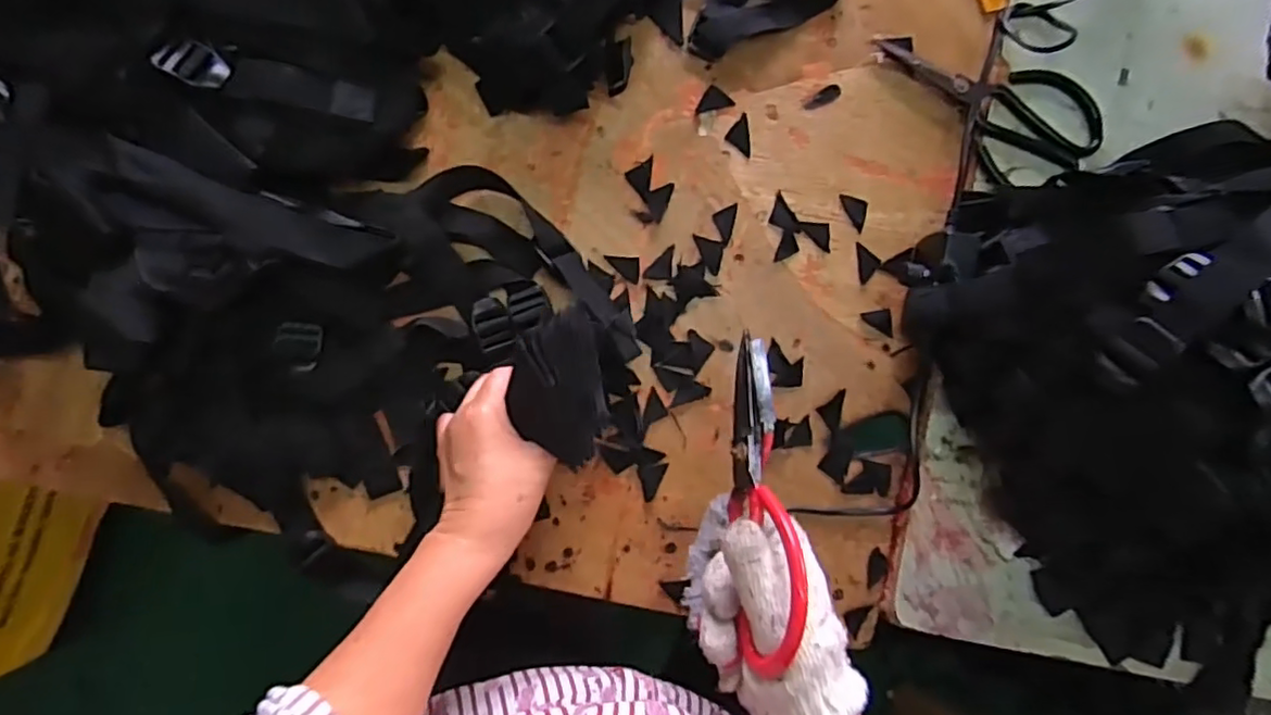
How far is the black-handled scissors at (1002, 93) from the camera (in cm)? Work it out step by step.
Edges: (885, 56), (1094, 101)
Actual size parallel to the image plane ≈ 15.8 cm
Size in the image = sqrt((1094 - 885)^2 + (101 - 56)^2) = 214 px
Focal length ≈ 680 px
Depth = focal length * actual size / size in the image = 680 * 15.8 / 214 = 50.2 cm
